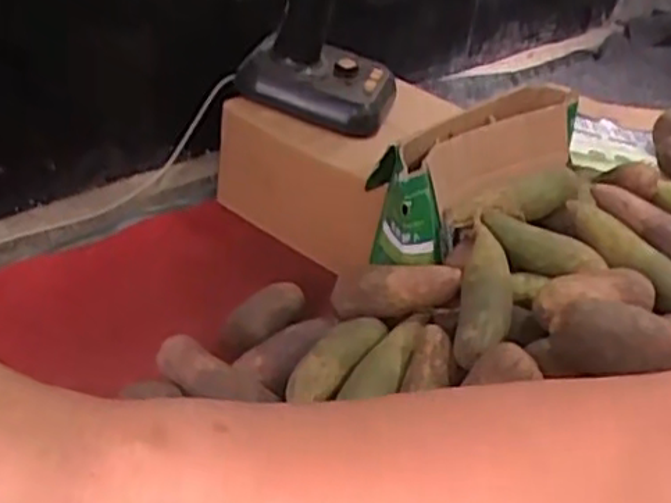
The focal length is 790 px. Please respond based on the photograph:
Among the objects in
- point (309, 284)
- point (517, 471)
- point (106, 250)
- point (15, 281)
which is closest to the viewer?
point (517, 471)

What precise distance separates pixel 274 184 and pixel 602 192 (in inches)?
18.47

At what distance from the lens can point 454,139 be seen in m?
1.091

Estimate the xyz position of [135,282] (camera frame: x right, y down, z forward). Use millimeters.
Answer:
(-289, 45, 1138)

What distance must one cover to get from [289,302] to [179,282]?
20.2cm

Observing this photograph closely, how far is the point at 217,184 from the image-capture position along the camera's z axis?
135.0 centimetres

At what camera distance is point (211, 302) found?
1168 mm

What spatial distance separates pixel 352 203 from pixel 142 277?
1.061 ft

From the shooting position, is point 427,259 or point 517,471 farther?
point 427,259

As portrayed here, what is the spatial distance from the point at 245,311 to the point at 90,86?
1.440 feet

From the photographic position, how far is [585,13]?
2.280m

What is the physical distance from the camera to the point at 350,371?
2.943 ft

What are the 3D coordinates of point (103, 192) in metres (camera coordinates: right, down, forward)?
(-0.372, -0.095, 1.258)

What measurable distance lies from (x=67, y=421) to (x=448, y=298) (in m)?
0.753

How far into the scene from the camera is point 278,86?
128.6 cm

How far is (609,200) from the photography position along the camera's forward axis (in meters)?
1.079

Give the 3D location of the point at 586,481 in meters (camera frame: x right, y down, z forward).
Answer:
(0.074, 0.067, 0.236)

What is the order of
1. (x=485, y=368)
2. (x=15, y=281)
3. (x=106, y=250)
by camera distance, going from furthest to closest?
1. (x=106, y=250)
2. (x=15, y=281)
3. (x=485, y=368)

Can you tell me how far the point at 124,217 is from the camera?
127.0 centimetres

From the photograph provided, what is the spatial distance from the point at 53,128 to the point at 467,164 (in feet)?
1.984

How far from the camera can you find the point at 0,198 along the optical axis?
3.796 ft

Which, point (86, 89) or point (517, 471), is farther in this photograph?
point (86, 89)

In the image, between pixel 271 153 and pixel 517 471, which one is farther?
pixel 271 153
